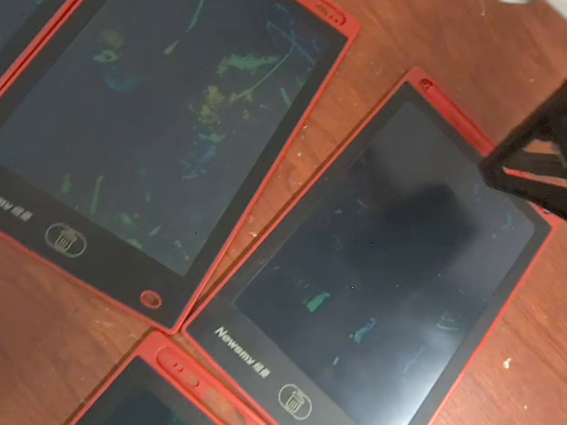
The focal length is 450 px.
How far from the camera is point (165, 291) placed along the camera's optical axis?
0.254 metres

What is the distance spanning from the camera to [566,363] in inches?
10.77

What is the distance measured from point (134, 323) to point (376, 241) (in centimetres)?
14.2

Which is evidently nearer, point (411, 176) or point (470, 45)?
point (411, 176)

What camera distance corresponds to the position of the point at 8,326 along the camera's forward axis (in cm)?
24.4

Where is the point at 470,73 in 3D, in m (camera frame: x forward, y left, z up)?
(0.310, -0.133, 0.091)

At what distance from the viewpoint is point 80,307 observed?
0.249 metres

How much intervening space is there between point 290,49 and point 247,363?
181 mm

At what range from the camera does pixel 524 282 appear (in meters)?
0.282

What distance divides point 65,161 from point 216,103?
8.7 centimetres

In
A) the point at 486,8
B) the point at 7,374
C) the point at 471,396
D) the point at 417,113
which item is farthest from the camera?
the point at 486,8

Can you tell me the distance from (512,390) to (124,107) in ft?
0.925

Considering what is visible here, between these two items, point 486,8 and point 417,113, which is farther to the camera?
point 486,8

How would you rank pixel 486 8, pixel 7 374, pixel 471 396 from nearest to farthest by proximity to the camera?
pixel 7 374, pixel 471 396, pixel 486 8

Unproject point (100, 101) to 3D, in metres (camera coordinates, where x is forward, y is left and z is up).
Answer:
(0.272, 0.101, 0.058)

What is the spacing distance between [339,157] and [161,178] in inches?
4.15

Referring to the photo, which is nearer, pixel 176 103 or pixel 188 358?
pixel 188 358

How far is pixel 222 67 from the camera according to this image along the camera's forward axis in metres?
0.286

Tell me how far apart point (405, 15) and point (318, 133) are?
0.107 m

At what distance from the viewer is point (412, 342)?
0.863 ft

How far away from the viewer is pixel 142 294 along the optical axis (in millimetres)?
252

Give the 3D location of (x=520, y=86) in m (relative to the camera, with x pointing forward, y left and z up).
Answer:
(0.313, -0.172, 0.085)

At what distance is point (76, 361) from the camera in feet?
0.799
